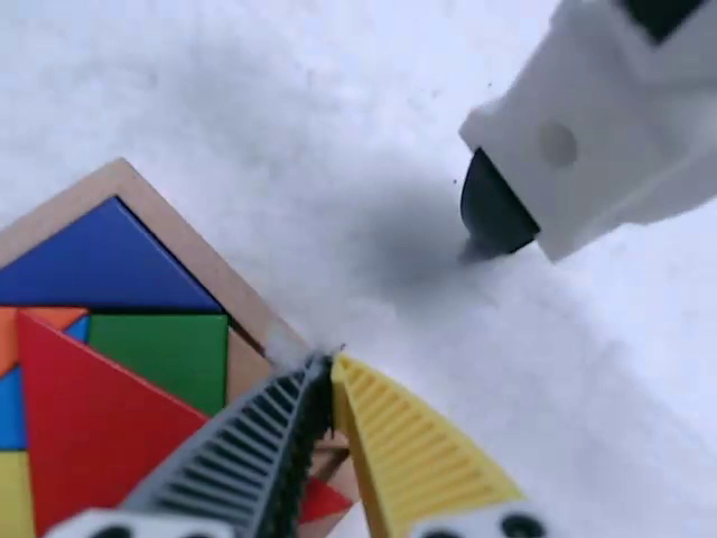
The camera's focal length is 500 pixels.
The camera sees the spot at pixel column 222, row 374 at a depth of 14cm.
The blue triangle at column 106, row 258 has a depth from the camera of 14cm.
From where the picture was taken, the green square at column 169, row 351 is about 14cm away.
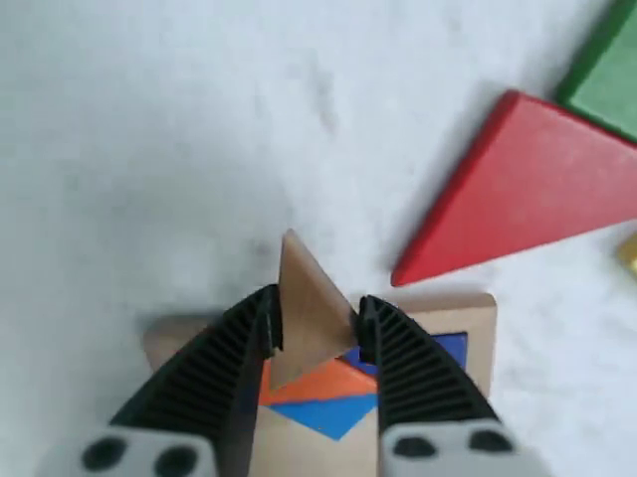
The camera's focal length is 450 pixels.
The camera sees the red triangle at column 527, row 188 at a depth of 13cm.
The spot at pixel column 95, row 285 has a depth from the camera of 15cm.
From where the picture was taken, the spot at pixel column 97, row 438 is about 7cm away.
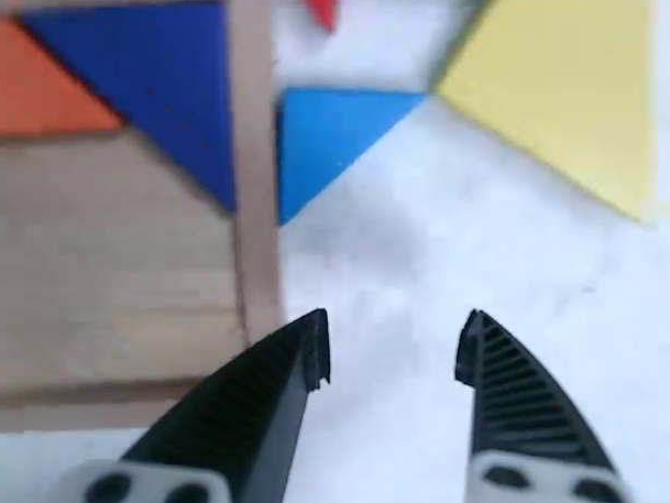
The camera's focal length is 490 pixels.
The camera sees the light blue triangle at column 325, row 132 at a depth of 12cm.
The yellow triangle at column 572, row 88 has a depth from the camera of 12cm.
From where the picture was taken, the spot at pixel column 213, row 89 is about 12cm away.
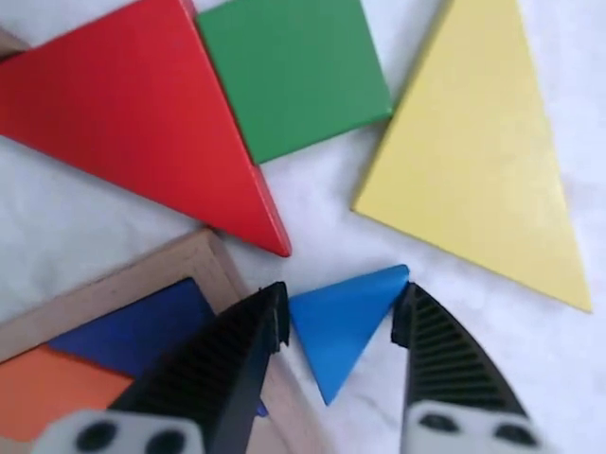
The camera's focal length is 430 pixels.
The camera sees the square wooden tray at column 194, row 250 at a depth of 10cm.
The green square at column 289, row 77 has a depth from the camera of 9cm.
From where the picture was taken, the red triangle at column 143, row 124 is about 9cm away.
